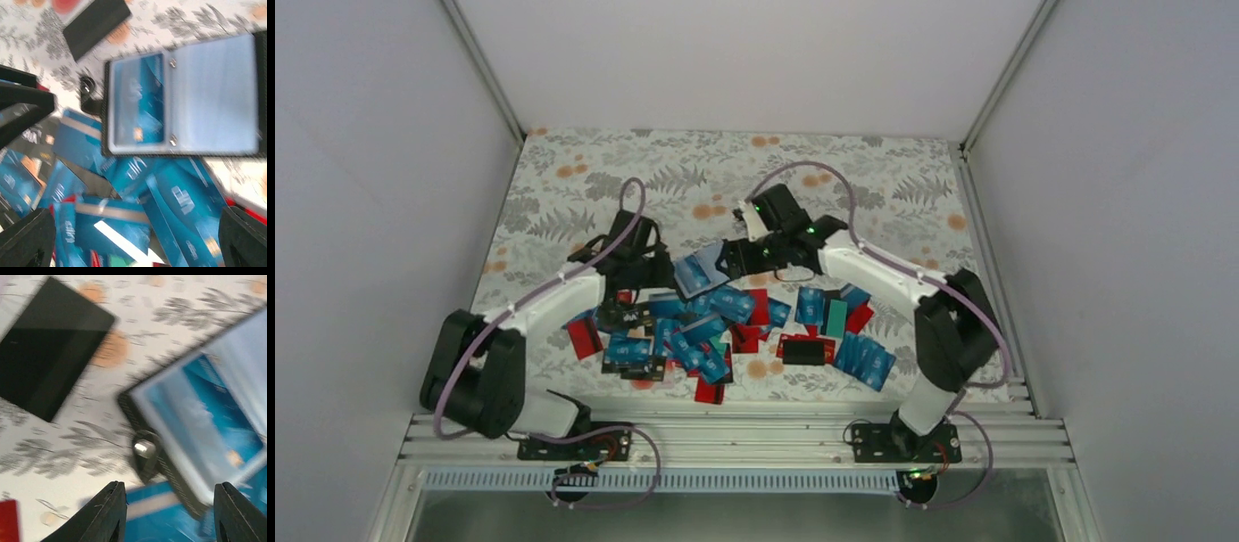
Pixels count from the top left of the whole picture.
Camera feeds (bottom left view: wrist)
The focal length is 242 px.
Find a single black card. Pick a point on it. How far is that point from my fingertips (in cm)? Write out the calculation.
Where the fingertips would meet: pixel (171, 494), depth: about 9.5 cm
Single black card: pixel (44, 347), depth: about 15.5 cm
Ahead = object depth - fingertip depth = 15.5 - 9.5 = 6.0 cm
Right of the fingertips: about -8.1 cm
Down from the fingertips: about -7.3 cm
Distance = sqrt(ahead^2 + right^2 + down^2) = sqrt(6.0^2 + (-8.1)^2 + (-7.3)^2) = 12.4 cm
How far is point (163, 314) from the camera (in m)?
0.179
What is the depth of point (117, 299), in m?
0.170
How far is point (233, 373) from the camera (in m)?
0.179
